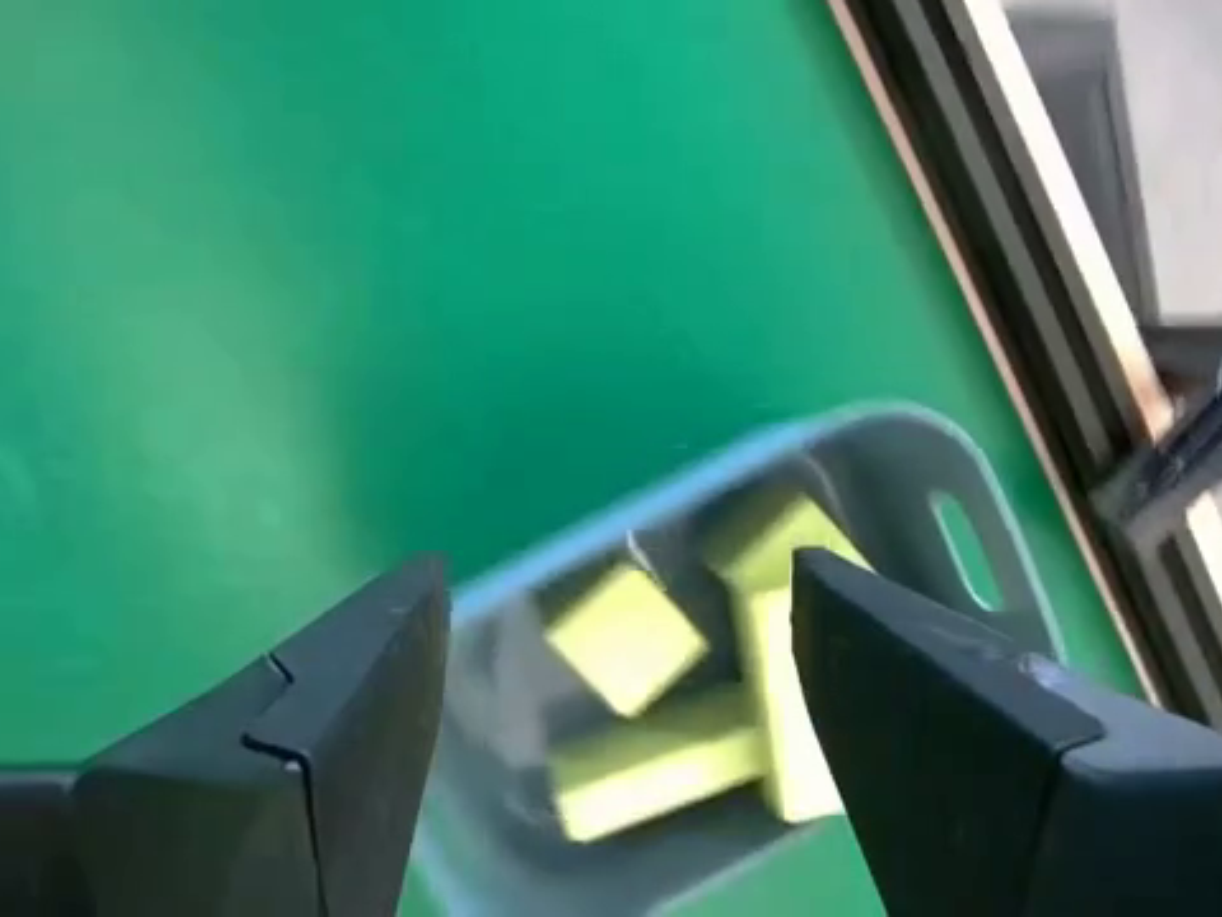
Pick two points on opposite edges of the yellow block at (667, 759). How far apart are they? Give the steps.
True size ≈ 5.8 cm
Endpoints: (555, 801), (756, 727)
Size in pixels = √((756 - 555)² + (801 - 727)²) = 214 px
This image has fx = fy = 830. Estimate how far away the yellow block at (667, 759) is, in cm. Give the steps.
Distance from the camera = focal length · true size / size in pixels = 830 · 5.8 / 214 = 22.5 cm
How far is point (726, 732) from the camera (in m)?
0.227
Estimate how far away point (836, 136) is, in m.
0.239
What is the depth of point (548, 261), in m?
0.233
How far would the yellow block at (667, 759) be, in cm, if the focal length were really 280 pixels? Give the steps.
Distance from the camera = focal length · true size / size in pixels = 280 · 5.8 / 214 = 7.6 cm
